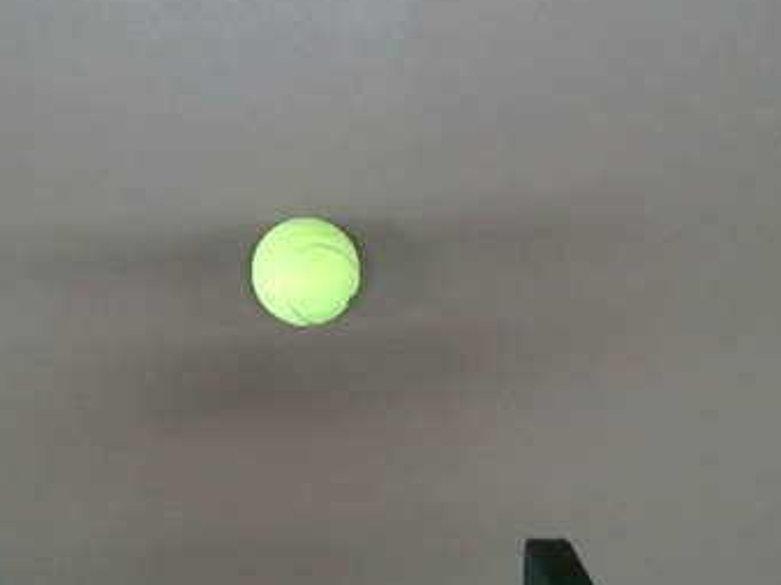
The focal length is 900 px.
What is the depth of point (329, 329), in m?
0.591
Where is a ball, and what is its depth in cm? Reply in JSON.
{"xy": [303, 264], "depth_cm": 53.1}
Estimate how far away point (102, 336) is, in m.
0.589
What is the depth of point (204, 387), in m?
0.596
